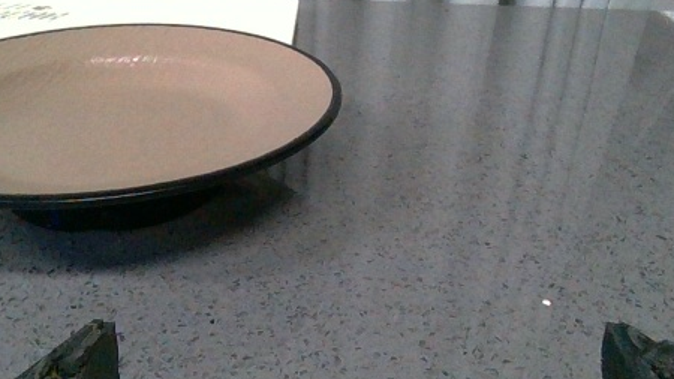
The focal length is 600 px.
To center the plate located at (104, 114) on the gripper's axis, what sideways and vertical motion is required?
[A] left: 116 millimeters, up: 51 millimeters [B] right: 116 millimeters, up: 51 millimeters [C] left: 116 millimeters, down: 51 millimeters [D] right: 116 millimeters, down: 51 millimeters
C
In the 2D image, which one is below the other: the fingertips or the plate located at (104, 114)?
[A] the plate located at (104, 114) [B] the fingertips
B
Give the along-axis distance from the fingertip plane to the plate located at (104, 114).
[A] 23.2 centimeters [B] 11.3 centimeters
A
